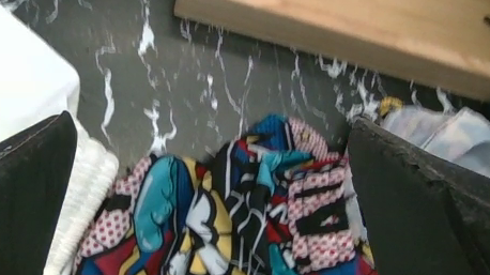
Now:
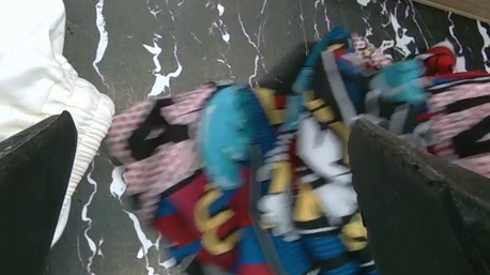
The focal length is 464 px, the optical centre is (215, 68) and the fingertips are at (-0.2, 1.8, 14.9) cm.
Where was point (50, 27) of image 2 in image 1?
[67, 95]
